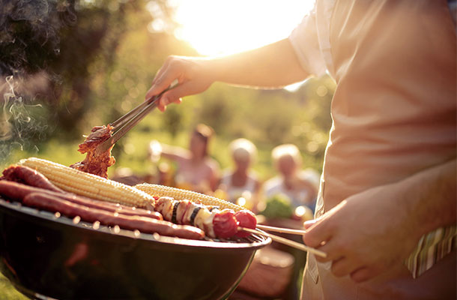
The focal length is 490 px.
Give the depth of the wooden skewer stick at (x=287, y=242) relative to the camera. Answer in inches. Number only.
23.0
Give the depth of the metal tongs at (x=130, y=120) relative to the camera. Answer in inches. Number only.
31.6
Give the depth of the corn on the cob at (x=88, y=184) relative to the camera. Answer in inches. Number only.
28.3
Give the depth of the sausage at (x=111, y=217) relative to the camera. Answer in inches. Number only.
23.2
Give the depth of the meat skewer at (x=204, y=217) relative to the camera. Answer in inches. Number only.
26.3
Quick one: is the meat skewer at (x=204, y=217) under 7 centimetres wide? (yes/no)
Yes
